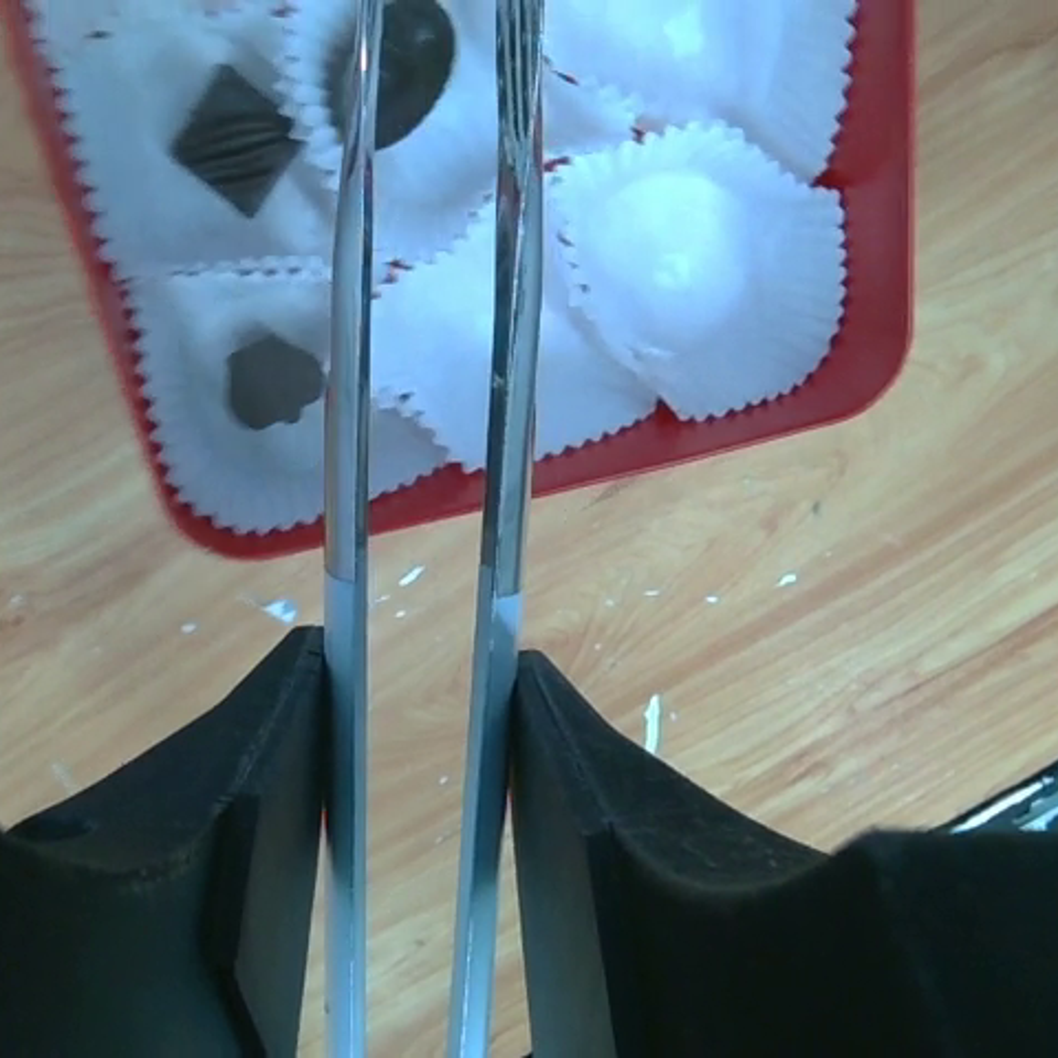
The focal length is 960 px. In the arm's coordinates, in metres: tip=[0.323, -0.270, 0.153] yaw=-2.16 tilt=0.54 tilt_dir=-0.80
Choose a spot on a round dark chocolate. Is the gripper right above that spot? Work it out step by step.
Round dark chocolate: pixel (422, 56)
Going straight down, the gripper lands at: (376, 473)
Gap right in the picture ≈ 0.012 m
Gap up in the picture ≈ 0.099 m
Picture right, in the arm's axes = (cos(yaw), sin(yaw)) = (cos(-2.16), sin(-2.16)) = (-0.556, -0.831)
Picture up, in the arm's axes = (-sin(yaw), cos(yaw)) = (0.831, -0.556)
Move = gap right × picture right + gap up × picture up = 0.012 × (-0.556, -0.831) + 0.099 × (0.831, -0.556) = (0.076, -0.065) m
Target = tip + move = (0.323, -0.270) + (0.076, -0.065) = (0.399, -0.335) m
Distance to move = √(0.076² + (-0.065)²) = 0.100 m
Lined up (within 0.02 m)? 0.100 ≥ 0.02, so no
